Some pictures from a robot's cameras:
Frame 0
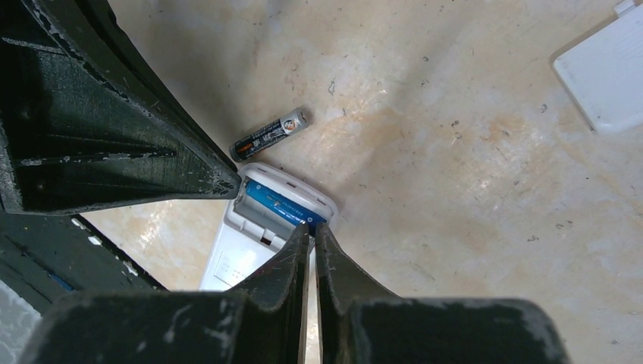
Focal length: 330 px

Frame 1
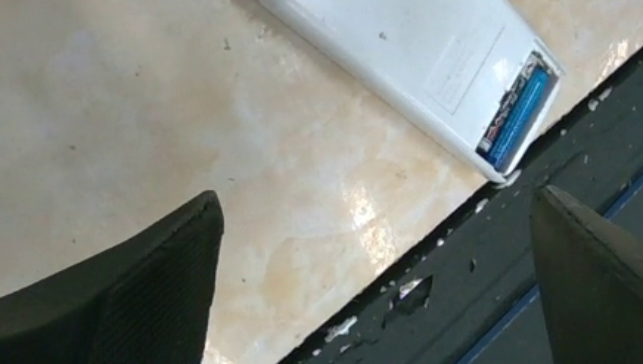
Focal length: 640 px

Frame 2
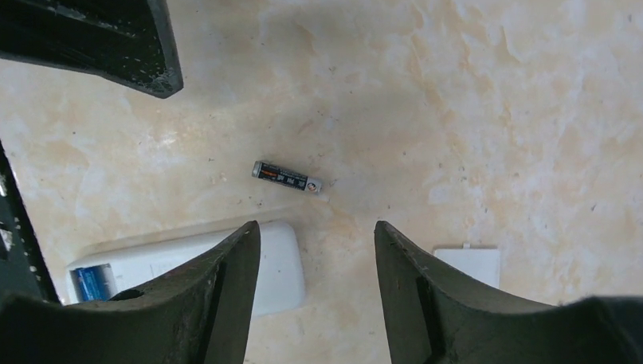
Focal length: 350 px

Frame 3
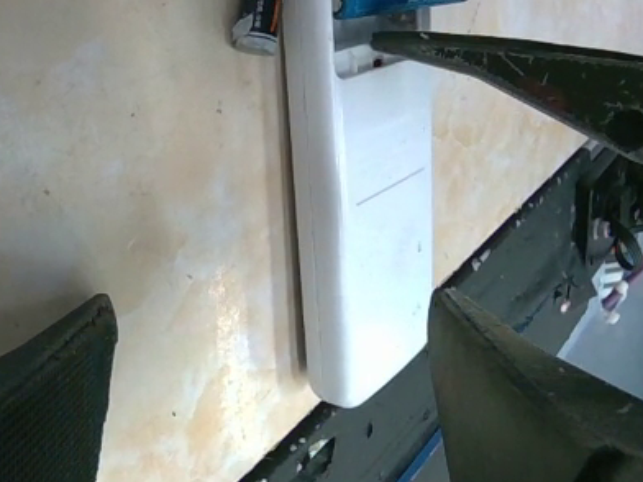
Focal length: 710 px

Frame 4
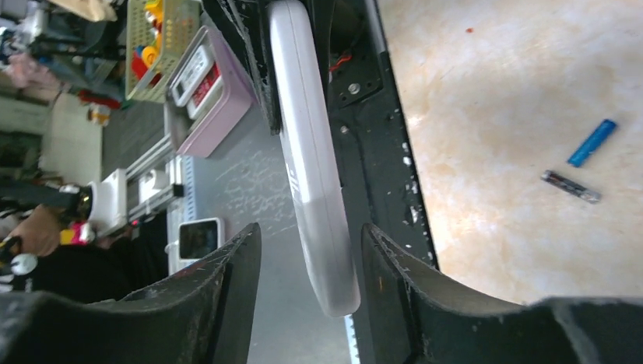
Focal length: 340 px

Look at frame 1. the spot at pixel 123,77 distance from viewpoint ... 17.1 cm
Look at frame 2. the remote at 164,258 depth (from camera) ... 19.4 cm
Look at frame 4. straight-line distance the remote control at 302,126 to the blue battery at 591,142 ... 26.6 cm
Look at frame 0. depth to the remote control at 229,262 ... 17.2 cm
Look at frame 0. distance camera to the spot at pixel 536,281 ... 14.6 cm
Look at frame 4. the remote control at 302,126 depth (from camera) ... 12.9 cm
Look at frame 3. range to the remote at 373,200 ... 19.8 cm
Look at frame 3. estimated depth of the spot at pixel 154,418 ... 17.1 cm
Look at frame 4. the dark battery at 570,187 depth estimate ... 27.5 cm
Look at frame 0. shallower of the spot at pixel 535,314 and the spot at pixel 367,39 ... the spot at pixel 535,314
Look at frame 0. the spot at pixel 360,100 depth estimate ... 14.3 cm
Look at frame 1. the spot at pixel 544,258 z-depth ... 13.4 cm
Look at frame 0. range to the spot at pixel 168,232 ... 20.5 cm
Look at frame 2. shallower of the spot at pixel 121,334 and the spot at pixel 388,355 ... the spot at pixel 121,334
